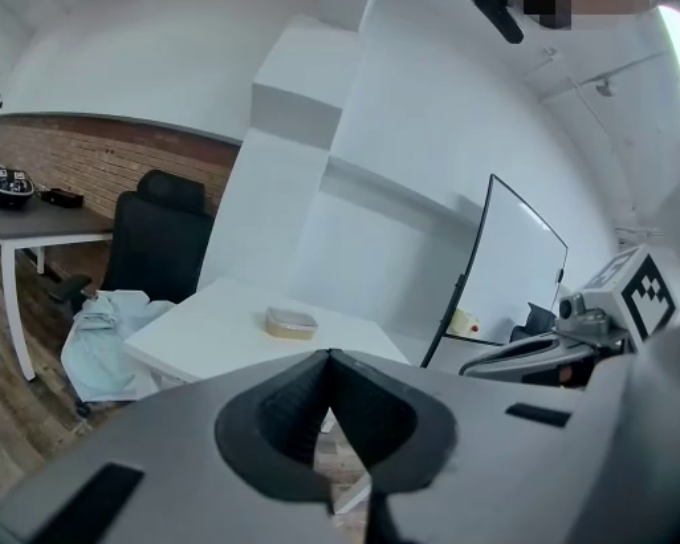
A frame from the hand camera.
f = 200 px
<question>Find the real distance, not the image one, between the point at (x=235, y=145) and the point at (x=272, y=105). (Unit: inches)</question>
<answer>~14.9 in</answer>
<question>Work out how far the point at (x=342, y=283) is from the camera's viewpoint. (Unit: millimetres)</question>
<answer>The point at (x=342, y=283) sits about 1152 mm away.</answer>
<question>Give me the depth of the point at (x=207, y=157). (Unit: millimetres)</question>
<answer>Close to 888 mm.</answer>
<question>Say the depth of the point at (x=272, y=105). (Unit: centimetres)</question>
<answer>Around 65.5 cm.</answer>
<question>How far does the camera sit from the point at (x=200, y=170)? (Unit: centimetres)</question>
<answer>The depth is 89.9 cm.</answer>
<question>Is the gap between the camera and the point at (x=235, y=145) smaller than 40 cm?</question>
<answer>No.</answer>
